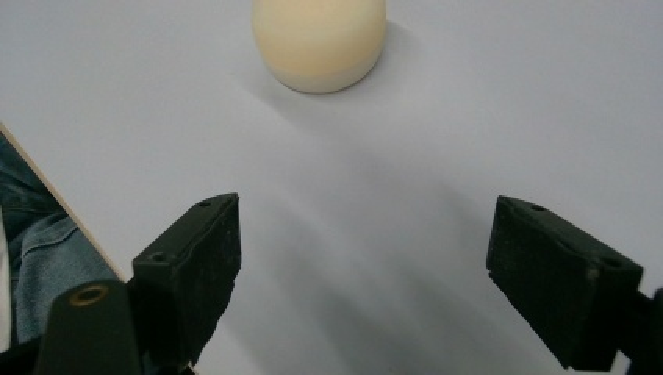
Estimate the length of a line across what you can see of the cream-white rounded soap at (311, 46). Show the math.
Actual size: about 5.8 cm
Edges: (258, 46), (380, 46)
Size in the image = 380 - 258 = 122 px
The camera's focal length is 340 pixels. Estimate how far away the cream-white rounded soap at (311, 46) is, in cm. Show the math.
Distance from the camera = focal length * actual size / size in the image = 340 * 5.8 / 122 = 16.2 cm
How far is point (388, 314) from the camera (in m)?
0.124
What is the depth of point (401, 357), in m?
0.117
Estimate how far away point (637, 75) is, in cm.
15.7
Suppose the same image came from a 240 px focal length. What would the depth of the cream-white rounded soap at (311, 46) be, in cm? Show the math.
Distance from the camera = focal length * actual size / size in the image = 240 * 5.8 / 122 = 11.4 cm
